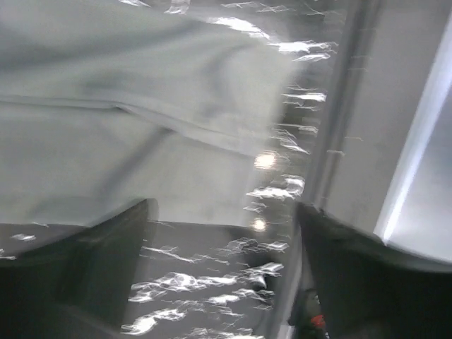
tool tip to the grey cloth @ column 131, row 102 along axis (cm) = 13.0
hand lateral shift for the grey cloth (cm) = 8.7 left
